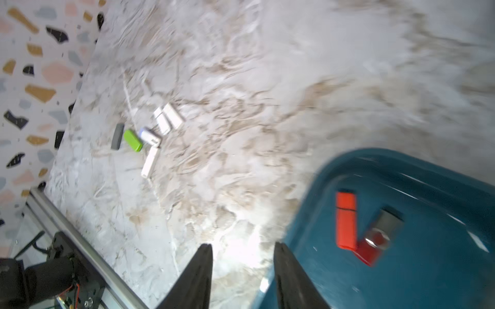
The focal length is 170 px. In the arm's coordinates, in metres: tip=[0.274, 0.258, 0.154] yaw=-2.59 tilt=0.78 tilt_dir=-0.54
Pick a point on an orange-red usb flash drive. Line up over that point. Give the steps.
Orange-red usb flash drive: pixel (346, 233)
Going straight down, the gripper lands at: (289, 219)
Gap right in the image: about 0.060 m
Gap up in the image: about -0.008 m
Image right, in the arm's axes = (cos(yaw), sin(yaw)) = (cos(-2.59), sin(-2.59)) = (-0.852, -0.524)
Image up, in the arm's axes = (-sin(yaw), cos(yaw)) = (0.524, -0.852)
Move = gap right * image right + gap up * image up = 0.060 * (-0.852, -0.524) + (-0.008) * (0.524, -0.852) = (-0.055, -0.025) m
New position = tip + move = (0.274, 0.258) + (-0.055, -0.025) = (0.219, 0.233) m
Length of the move = sqrt((-0.055)^2 + (-0.025)^2) = 0.060 m
Lined up before the move (within 0.02 m)? 0.060 >= 0.02, so no
